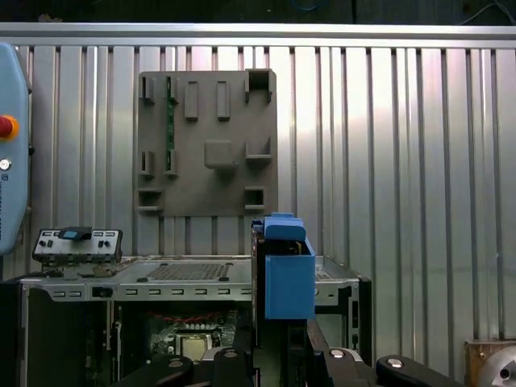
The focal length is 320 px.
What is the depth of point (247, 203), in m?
0.45
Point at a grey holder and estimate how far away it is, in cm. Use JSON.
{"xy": [208, 124], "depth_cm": 47.1}
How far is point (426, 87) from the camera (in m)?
0.49
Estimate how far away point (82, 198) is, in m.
0.47
